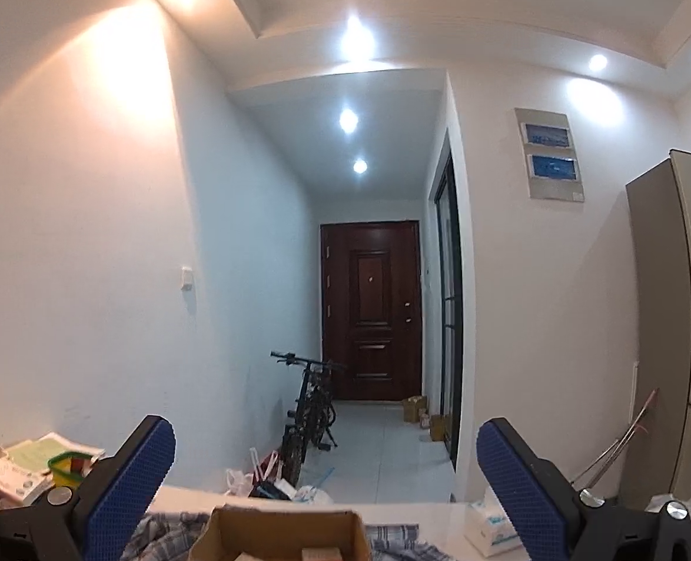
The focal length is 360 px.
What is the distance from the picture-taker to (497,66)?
5.324 feet

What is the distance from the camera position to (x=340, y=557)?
39.1 centimetres

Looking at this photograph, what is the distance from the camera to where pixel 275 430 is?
8.132 ft

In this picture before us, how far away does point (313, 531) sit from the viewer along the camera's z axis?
41.7cm

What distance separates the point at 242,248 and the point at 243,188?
382 millimetres

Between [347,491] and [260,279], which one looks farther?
[260,279]

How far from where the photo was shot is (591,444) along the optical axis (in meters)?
1.373

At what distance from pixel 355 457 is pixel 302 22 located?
9.326 ft

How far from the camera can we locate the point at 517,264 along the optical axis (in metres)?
1.526

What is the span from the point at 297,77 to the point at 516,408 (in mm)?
2026

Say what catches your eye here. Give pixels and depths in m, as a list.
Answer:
- white counter [401, 513]: 0.566 m
- tissue pack [492, 528]: 0.403 m
- dark brown door [370, 310]: 4.257 m
- open cardboard box [283, 560]: 0.404 m
- bicycle [310, 413]: 2.338 m

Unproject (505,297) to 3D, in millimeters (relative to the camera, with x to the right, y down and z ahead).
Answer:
(724, 66, 1521)

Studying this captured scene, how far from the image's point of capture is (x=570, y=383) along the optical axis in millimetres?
1431

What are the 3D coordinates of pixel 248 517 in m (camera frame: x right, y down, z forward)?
(-0.133, 0.329, 0.414)

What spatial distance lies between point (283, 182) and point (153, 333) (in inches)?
81.56

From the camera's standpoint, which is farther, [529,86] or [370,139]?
[370,139]

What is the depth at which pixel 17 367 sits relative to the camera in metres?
0.601

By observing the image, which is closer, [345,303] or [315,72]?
[315,72]
